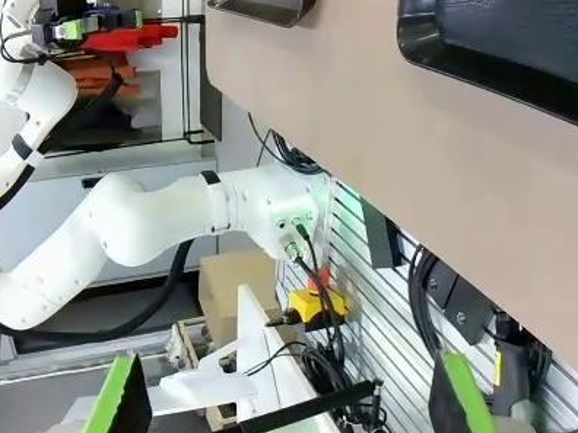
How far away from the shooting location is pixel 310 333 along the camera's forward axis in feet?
3.10

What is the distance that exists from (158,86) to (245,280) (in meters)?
2.11

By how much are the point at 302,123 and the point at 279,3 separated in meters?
0.16

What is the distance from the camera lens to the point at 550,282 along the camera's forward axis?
320mm

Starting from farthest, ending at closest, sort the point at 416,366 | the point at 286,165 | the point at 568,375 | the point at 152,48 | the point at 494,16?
1. the point at 152,48
2. the point at 286,165
3. the point at 416,366
4. the point at 568,375
5. the point at 494,16

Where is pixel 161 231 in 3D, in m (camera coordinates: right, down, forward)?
(-0.208, 0.024, 0.844)

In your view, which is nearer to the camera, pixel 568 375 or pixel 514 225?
pixel 514 225

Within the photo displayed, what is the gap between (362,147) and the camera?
52.1 centimetres

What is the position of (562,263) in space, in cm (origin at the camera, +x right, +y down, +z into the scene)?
(17.6, 3.0, 30.9)

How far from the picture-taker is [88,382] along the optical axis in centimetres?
348.5

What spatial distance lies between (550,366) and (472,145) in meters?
0.28

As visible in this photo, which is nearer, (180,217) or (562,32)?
(562,32)

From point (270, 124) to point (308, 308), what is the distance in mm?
338

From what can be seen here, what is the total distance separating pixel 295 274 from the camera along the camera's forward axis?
109.7 centimetres

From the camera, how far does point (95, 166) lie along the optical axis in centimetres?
425.2

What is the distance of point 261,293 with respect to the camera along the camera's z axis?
299.8cm

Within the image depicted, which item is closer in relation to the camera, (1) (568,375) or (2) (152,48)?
(1) (568,375)

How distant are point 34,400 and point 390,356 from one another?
10.656 ft

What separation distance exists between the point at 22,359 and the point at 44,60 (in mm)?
3594

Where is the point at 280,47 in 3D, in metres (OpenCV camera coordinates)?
(-0.010, -0.222, 0.669)

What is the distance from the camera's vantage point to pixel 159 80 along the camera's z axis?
14.037 ft

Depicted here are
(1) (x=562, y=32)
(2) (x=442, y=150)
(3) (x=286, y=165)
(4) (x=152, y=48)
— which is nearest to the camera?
(1) (x=562, y=32)

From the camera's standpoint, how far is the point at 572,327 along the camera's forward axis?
0.30 meters
